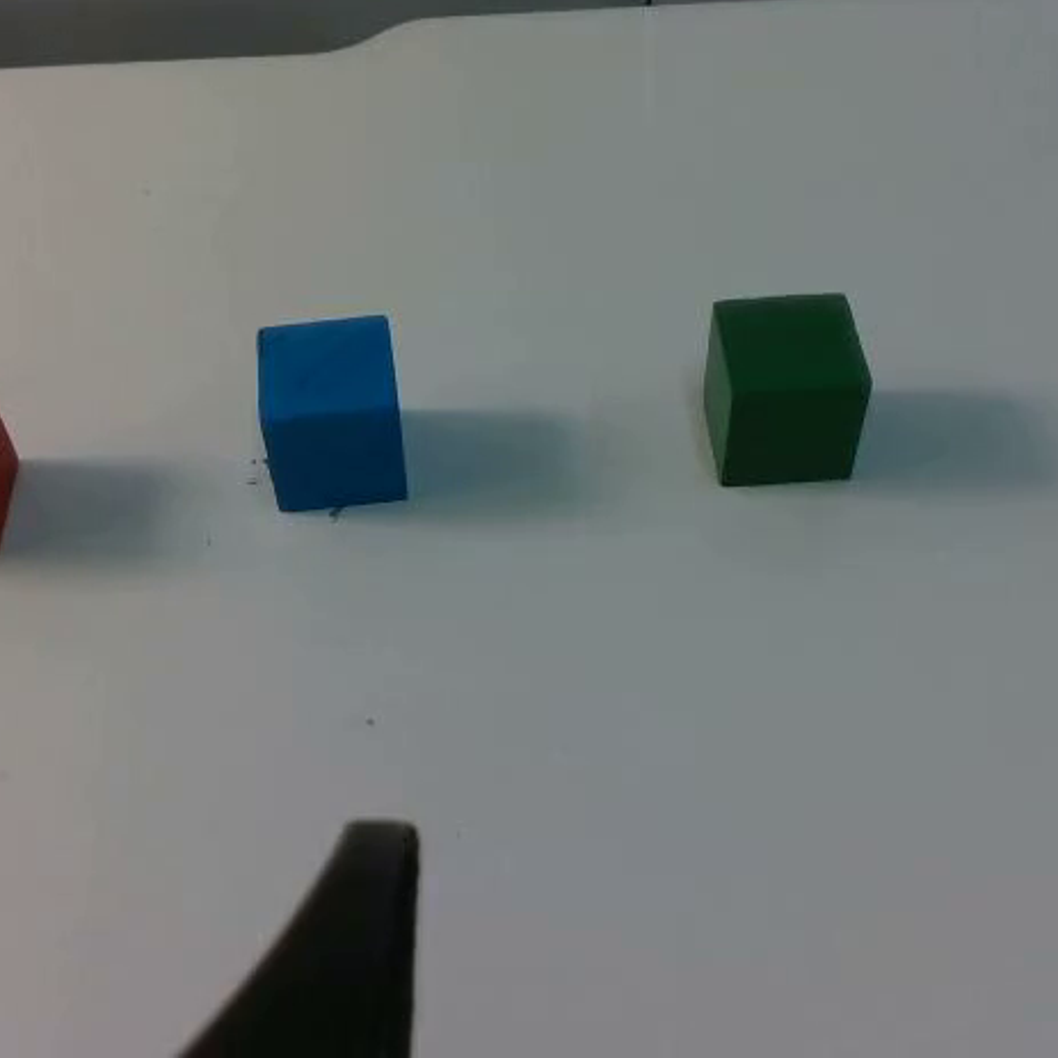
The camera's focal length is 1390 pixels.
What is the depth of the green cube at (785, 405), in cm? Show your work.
True size ≈ 6.8 cm
Edges: (779, 298), (791, 483)
Size in the image = √((791 − 779)² + (483 − 298)²) = 185 px
Depth = focal length × true size / size in the image = 1390 × 6.8 / 185 = 51.1 cm
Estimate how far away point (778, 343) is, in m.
0.50
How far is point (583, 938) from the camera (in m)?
0.41
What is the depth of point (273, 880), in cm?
42.5
